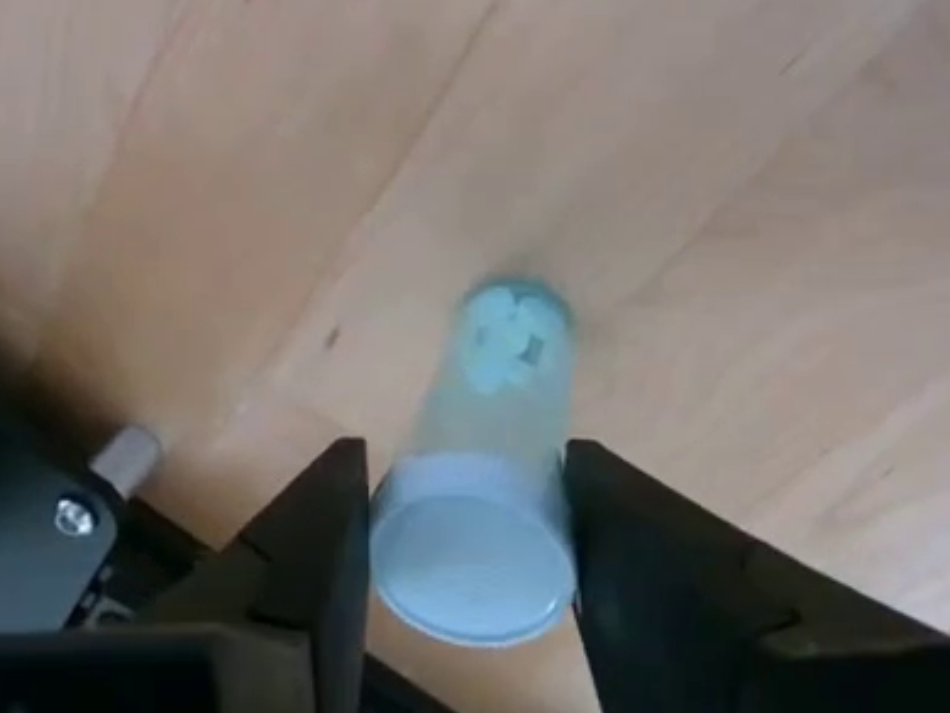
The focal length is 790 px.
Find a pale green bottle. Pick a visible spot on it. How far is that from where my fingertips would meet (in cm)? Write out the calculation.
Where the fingertips would meet: at (468, 486), depth: about 11.0 cm
Pale green bottle: at (479, 499), depth: about 9.2 cm
Ahead = object depth - fingertip depth = 9.2 - 11.0 = -1.8 cm
Right of the fingertips: about 0.0 cm
Down from the fingertips: about -0.2 cm
Total distance = sqrt(ahead^2 + right^2 + down^2) = sqrt((-1.8)^2 + 0.0^2 + (-0.2)^2) = 1.8 cm
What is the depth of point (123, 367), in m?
0.182
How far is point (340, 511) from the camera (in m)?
0.082
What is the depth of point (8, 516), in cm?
17.8
